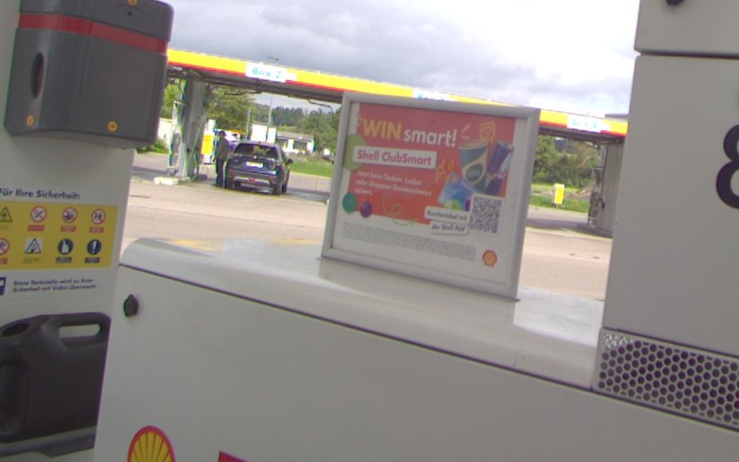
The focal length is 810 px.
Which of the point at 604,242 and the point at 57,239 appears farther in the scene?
the point at 604,242

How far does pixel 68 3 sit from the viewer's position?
6.44 feet

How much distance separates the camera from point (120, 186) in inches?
94.0

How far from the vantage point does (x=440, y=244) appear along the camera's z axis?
18.1 meters

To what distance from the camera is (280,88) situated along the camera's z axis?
2739 centimetres

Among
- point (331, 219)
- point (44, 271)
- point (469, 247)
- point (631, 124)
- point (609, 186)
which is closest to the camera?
point (44, 271)

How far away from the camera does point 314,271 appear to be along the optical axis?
12.4m

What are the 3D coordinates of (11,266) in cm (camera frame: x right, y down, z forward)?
(-346, 31, 899)

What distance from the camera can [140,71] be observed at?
2170 mm

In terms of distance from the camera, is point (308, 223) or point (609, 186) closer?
point (308, 223)

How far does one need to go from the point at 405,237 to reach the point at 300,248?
14.0 feet

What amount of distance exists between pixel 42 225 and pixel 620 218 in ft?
61.8

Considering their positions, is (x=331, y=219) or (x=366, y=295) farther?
(x=331, y=219)

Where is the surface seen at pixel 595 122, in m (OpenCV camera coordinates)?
(7.11, -3.27, 24.77)

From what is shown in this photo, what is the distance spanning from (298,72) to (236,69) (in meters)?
1.70

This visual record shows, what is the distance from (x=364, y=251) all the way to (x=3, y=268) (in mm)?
7504

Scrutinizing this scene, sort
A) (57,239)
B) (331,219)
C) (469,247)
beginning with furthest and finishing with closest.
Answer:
(331,219) > (469,247) > (57,239)

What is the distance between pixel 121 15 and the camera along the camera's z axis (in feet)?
6.95

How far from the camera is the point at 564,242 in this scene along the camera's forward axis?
75.0ft

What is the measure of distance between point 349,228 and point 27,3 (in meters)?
17.2

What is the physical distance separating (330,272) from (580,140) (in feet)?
68.4

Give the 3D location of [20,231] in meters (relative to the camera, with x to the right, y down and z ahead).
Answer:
(-4.88, -0.03, 12.94)

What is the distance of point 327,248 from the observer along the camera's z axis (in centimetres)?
1518
